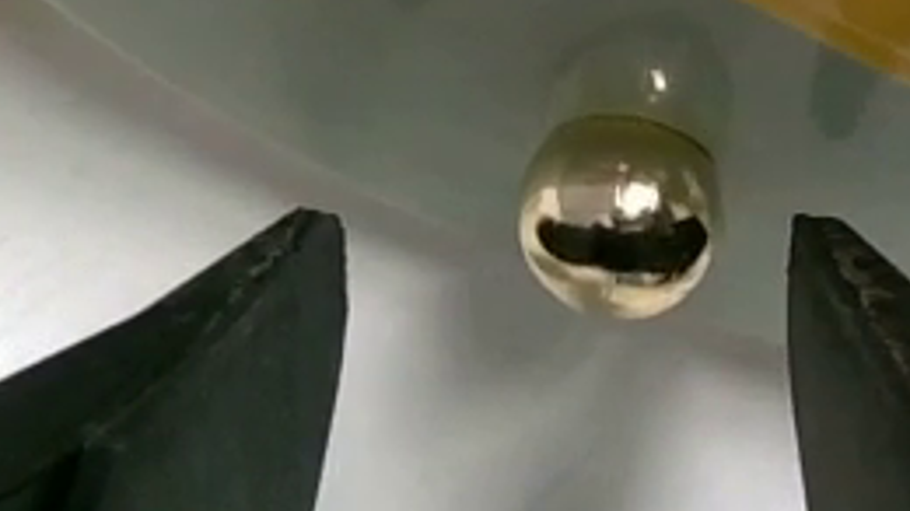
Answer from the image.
Input: Give me the depth of the small chrome knob near (617, 197).
Output: Roughly 14.1 cm.
Input: Width of the small chrome knob near (617, 197) please.
Output: Roughly 2.0 cm.
